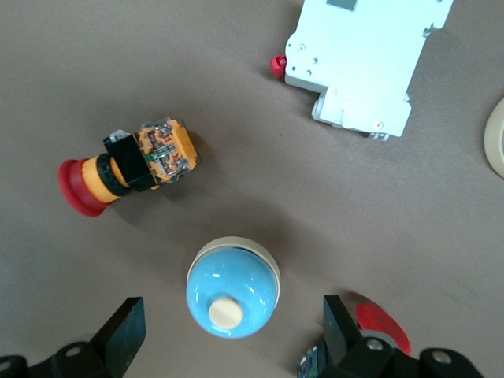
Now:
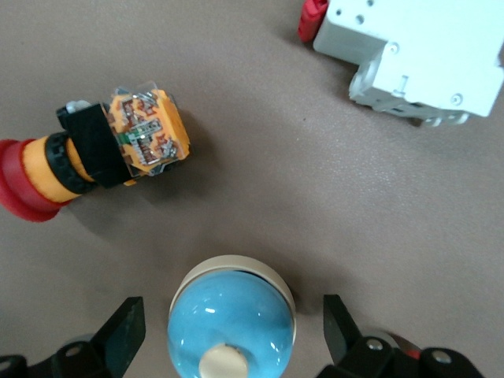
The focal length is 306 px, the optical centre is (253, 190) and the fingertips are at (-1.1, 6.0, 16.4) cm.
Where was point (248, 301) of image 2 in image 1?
[242, 269]
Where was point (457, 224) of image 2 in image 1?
[399, 209]
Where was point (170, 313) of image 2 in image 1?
[188, 278]
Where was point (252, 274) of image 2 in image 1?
[245, 250]
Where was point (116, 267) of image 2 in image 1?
[147, 246]
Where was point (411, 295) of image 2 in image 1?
[367, 263]
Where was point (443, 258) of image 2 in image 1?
[390, 235]
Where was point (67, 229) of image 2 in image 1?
[110, 221]
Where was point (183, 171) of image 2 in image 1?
[193, 175]
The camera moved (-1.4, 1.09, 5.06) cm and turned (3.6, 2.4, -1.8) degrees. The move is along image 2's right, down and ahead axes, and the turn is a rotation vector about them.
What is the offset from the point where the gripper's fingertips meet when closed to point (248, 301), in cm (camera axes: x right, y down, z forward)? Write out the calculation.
In image 1: (242, 269)
Lens distortion: small
Corrected for the turn = (242, 269) rotated by (-3.6, -2.4, 1.8) degrees = (226, 290)
Shift in x = 226 − 248 = -22 px
Pixels from centre = 226 − 253 = -27 px
Depth = (focal length × move right − pixels from centre × move ahead) / shift = (306 × (-1.4) − (-27) × 5.06) / (-22) = (-428.4 − (-136.62)) / (-22) = -291.78 / (-22) = 13.3 cm
Right of the camera = (x − centre x) × depth / focal length = (248 − 253) × 13.3 / 306 = -0.2 cm
Down from the camera = (y − centre y) × depth / focal length = (301 − 190) × 13.3 / 306 = 4.8 cm
Offset = (right, down, depth) − fingertips = (-0.2, 4.8, 13.3) − (-1.1, 6.0, 16.4) = (0.9, -1.2, -3.1) cm
Between the fingers? maybe
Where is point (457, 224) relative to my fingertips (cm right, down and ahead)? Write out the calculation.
In image 1: (399, 209)
Lens distortion: small
Corrected for the turn = (399, 209) rotated by (-3.6, -2.4, 1.8) degrees = (383, 232)
Shift in x = 383 − 457 = -74 px
Pixels from centre = 383 − 253 = 130 px
Depth = (focal length × move right − pixels from centre × move ahead) / shift = (306 × (-1.4) − 130 × 5.06) / (-74) = (-428.4 − 657.8) / (-74) = -1086.2 / (-74) = 14.7 cm
Right of the camera = (x − centre x) × depth / focal length = (457 − 253) × 14.7 / 306 = 9.8 cm
Down from the camera = (y − centre y) × depth / focal length = (224 − 190) × 14.7 / 306 = 1.6 cm
Offset = (right, down, depth) − fingertips = (9.8, 1.6, 14.7) − (-1.1, 6.0, 16.4) = (10.9, -4.4, -1.7) cm
Between the fingers? no
